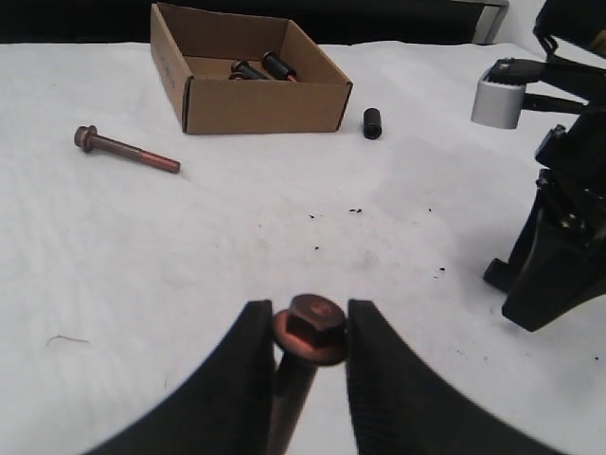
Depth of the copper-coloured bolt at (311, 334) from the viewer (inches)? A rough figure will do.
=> Approximately 4 in.
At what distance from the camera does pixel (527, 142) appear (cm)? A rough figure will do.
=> Around 53 cm.
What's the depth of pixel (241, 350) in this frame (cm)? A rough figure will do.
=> Maybe 9 cm.
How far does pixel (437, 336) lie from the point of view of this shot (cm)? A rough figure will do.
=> It's about 28 cm away.
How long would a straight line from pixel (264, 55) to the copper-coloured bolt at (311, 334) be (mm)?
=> Looks like 450 mm.
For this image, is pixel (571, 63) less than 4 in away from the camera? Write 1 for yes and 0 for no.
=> 0
